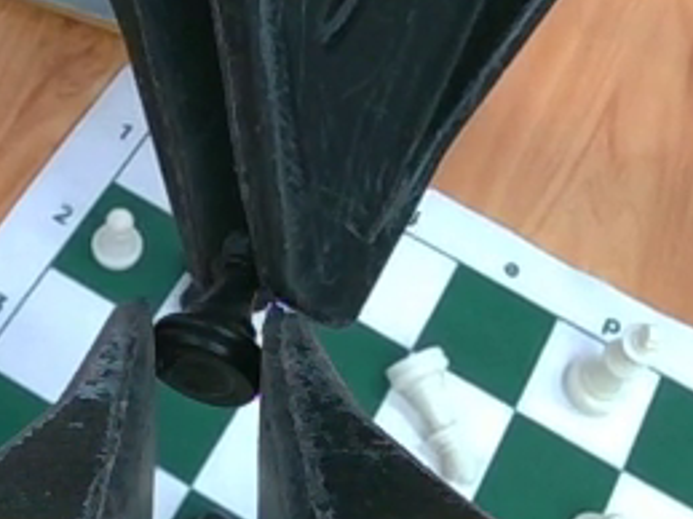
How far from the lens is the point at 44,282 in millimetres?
356

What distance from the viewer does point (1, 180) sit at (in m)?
0.37

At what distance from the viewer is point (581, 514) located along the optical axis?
0.36m

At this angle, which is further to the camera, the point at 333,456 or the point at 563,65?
the point at 563,65

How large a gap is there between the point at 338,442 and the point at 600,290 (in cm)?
30.8

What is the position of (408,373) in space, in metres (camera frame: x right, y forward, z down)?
(0.017, 0.354, 0.034)

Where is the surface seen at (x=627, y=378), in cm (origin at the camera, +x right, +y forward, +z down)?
(8.4, 36.5, 3.6)

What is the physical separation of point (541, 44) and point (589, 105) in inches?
1.17

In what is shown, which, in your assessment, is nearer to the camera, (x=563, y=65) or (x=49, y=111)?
(x=49, y=111)

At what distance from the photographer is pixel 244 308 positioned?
0.485 feet

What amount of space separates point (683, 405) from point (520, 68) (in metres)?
0.13

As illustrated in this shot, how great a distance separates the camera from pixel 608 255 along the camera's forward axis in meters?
0.41

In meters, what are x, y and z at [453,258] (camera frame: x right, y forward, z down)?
(0.034, 0.391, -0.001)

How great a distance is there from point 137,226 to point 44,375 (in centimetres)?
5.9

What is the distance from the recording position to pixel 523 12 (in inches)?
6.10

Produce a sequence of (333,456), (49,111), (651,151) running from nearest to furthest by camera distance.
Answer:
(333,456) → (49,111) → (651,151)

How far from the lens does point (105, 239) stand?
36.2cm

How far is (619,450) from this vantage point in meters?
0.37

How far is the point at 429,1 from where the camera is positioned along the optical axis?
0.15 metres

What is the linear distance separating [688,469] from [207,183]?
264mm

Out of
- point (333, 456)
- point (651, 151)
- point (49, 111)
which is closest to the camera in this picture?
point (333, 456)

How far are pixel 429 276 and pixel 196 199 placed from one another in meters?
0.24
